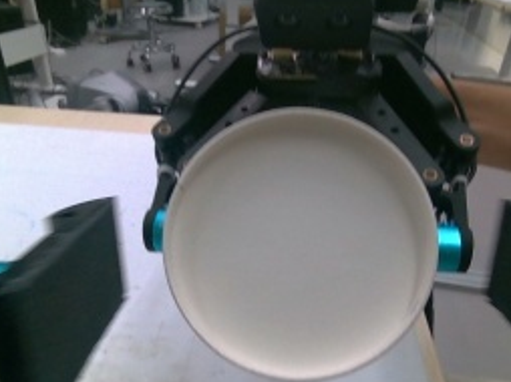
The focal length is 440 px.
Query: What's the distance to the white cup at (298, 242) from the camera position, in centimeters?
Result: 9.2
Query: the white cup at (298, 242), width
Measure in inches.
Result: 2.2
